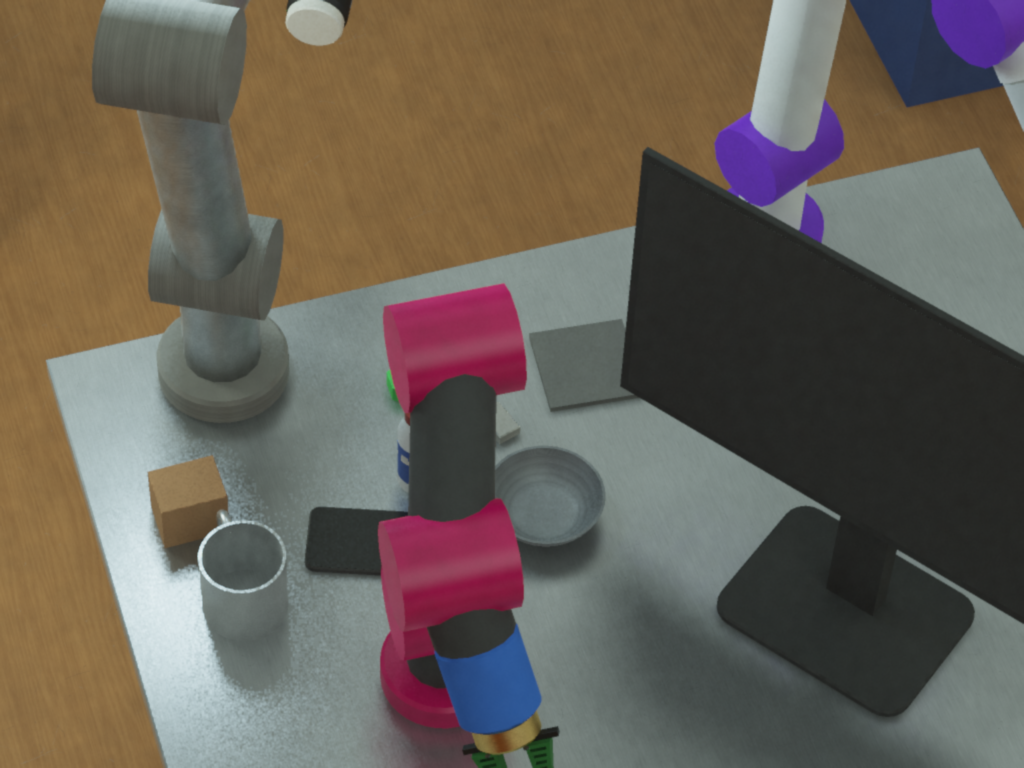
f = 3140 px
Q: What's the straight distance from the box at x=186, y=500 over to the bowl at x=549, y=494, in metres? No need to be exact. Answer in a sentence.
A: Between the box at x=186, y=500 and the bowl at x=549, y=494, the distance is 0.4 m.
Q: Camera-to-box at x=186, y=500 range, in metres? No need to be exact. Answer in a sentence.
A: The camera's distance to the box at x=186, y=500 comes out to 3.1 m.
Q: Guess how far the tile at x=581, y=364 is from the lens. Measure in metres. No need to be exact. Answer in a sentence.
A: The tile at x=581, y=364 lies at roughly 3.3 m from the camera.
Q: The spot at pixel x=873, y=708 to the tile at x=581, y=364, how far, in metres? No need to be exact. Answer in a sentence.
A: The estimated distance from the tile at x=581, y=364 to the spot at pixel x=873, y=708 is 0.5 m.
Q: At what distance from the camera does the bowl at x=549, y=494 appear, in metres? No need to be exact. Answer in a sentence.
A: The camera's distance to the bowl at x=549, y=494 comes out to 3.2 m.
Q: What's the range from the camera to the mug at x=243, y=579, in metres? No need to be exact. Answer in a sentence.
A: Along the camera's viewing axis, the mug at x=243, y=579 is 3.1 m out.
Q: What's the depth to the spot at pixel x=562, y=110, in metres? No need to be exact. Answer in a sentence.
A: The distance between the lens and the spot at pixel x=562, y=110 is 4.5 m.
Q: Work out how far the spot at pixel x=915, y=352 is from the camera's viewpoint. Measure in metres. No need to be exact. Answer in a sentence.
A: In camera coordinates, the spot at pixel x=915, y=352 has a depth of 2.8 m.
